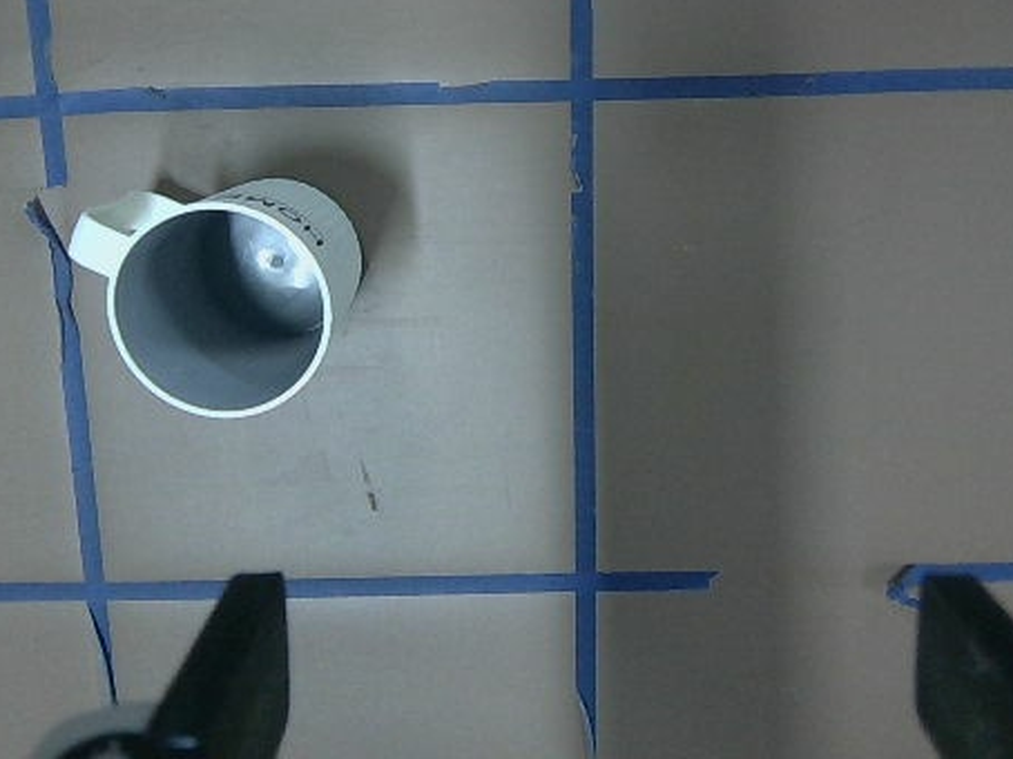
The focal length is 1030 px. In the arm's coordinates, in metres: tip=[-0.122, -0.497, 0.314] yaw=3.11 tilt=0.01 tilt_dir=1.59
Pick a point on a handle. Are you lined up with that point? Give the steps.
Handle: pixel (103, 233)
Where the gripper would land: (546, 263)
Gap right in the picture ≈ -0.171 m
Gap up in the picture ≈ 0.030 m
Picture right, in the arm's axes = (cos(yaw), sin(yaw)) = (cos(3.11), sin(3.11)) = (-1.000, 0.032)
Picture up, in the arm's axes = (-sin(yaw), cos(yaw)) = (-0.032, -1.000)
Move = gap right * picture right + gap up * picture up = -0.171 * (-1.000, 0.032) + 0.030 * (-0.032, -1.000) = (0.170, -0.035) m
Goal = tip + move = (-0.122, -0.497) + (0.170, -0.035) = (0.048, -0.532) m
Distance to move = sqrt(0.170^2 + (-0.035)^2) = 0.174 m
Lined up (within 0.02 m)? 0.174 >= 0.02, so no
